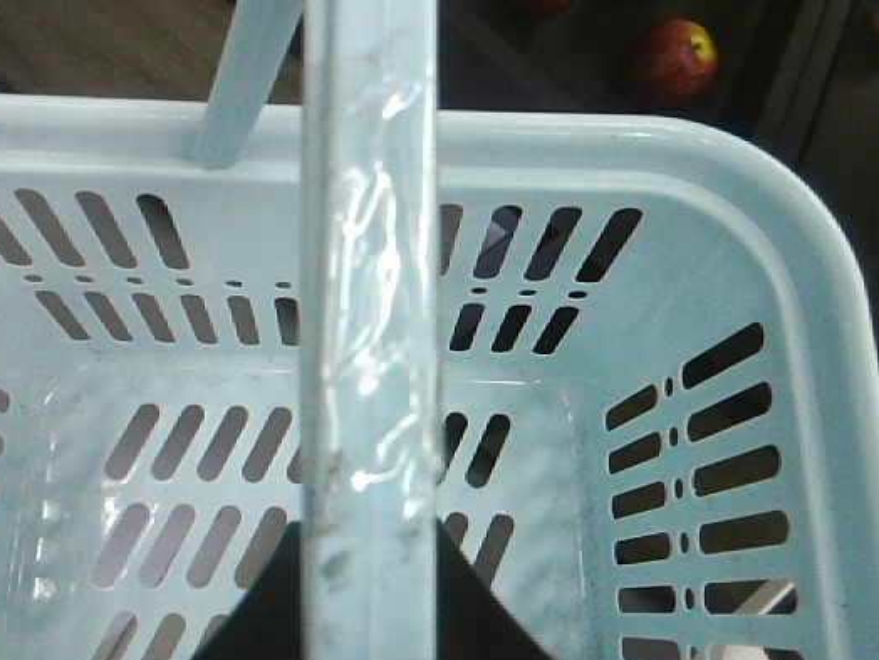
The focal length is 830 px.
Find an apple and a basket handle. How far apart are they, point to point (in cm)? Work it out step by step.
Apple: pixel (671, 71), depth ≈ 78.3 cm
Basket handle: pixel (242, 66), depth ≈ 16.6 cm
Difference across the image ≈ 38.4 cm
Depth difference = 78.3 − 16.6 = 61.7 cm
Total distance = √(difference across the image² + depth difference²) = √(38.4² + 61.7²) = 72.7 cm
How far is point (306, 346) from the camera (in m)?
0.09
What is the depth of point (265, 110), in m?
0.20
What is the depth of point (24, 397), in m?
0.32
